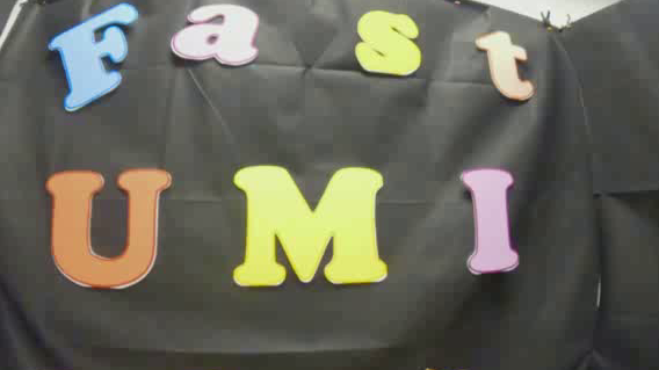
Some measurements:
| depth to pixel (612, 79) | 100 cm |
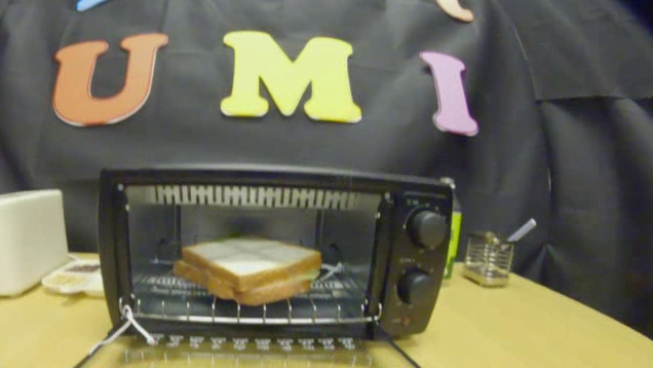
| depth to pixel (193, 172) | 28 cm |
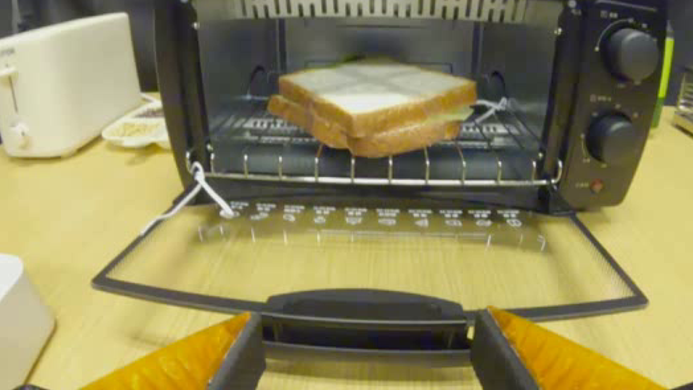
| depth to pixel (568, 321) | 19 cm |
